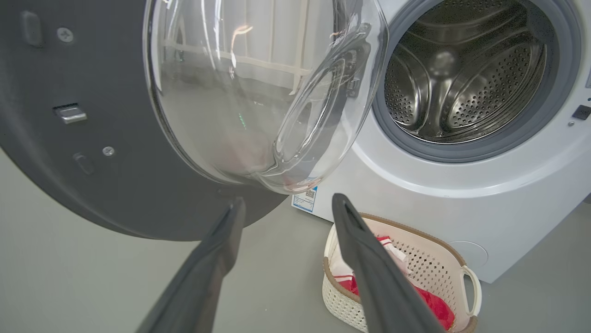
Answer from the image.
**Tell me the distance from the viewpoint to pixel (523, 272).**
0.577 m

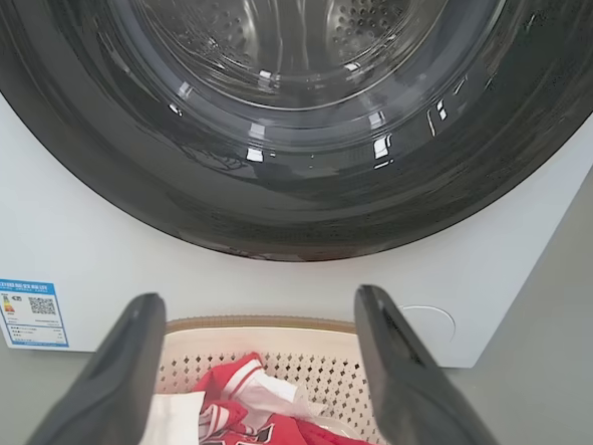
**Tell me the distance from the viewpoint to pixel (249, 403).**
0.479 m

